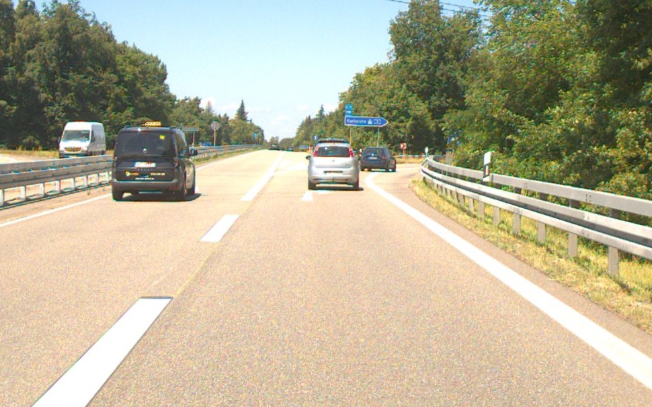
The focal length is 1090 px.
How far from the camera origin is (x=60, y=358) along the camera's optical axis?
25.6ft

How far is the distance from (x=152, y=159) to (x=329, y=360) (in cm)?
1845

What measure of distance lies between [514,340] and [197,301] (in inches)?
129

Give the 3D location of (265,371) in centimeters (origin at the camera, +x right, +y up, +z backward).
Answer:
(-41, -108, -737)

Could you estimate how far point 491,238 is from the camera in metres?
17.6

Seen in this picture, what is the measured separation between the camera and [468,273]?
42.2 feet

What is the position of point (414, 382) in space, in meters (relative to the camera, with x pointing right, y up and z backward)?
(0.57, -1.09, -7.00)

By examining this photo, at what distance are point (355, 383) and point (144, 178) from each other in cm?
1912

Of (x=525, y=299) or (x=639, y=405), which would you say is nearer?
(x=639, y=405)

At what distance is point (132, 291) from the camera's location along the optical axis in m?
11.1

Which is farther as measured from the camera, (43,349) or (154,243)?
(154,243)

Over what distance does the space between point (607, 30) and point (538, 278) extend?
1016cm

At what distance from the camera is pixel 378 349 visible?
8.08 meters

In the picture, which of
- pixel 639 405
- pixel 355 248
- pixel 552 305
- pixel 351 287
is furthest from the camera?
pixel 355 248

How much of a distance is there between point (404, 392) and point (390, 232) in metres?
11.8

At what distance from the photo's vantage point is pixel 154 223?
795 inches

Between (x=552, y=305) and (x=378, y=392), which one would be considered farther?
(x=552, y=305)

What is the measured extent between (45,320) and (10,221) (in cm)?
1123

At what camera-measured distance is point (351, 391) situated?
22.1ft

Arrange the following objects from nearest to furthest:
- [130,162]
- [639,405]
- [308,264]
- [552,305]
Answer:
1. [639,405]
2. [552,305]
3. [308,264]
4. [130,162]

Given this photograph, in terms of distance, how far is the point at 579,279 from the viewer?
487 inches

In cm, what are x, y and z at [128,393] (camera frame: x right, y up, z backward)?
(-120, -110, -668)

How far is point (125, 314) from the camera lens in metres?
9.65
